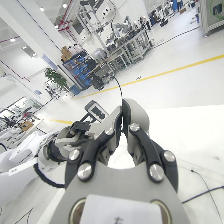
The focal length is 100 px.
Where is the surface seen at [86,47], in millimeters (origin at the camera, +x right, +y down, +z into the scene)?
(-1373, -3508, 4966)

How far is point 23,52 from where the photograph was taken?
5319mm

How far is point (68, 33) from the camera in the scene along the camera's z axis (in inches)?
210.58

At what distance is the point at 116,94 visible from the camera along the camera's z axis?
8.462ft

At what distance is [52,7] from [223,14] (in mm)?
6447

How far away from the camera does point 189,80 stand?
133.8 cm

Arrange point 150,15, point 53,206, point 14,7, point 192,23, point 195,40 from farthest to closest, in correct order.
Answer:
point 150,15 > point 14,7 > point 192,23 > point 195,40 > point 53,206

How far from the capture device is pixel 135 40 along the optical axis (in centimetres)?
302.9

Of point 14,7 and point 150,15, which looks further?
point 150,15

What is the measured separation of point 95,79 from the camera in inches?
149.45

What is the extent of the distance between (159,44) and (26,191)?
5515 mm

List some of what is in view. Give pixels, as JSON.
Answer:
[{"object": "black zip tie", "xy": [121, 92]}, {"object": "clear tray", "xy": [222, 180]}]

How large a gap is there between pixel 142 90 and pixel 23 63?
6757 mm

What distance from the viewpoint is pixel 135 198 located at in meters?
0.05

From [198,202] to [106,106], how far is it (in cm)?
226.3

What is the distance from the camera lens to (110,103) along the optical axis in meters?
2.40

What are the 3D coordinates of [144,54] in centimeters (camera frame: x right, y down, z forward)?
(129.9, -233.0, 349.2)

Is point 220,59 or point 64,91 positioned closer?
point 220,59
